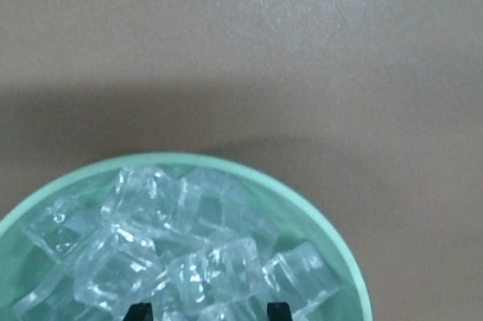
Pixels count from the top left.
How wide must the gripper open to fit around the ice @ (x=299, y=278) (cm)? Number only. 2.2
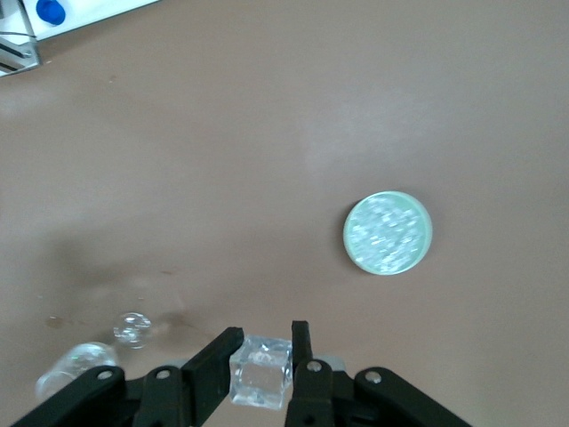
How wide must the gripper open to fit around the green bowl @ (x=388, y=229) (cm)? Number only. 13.9
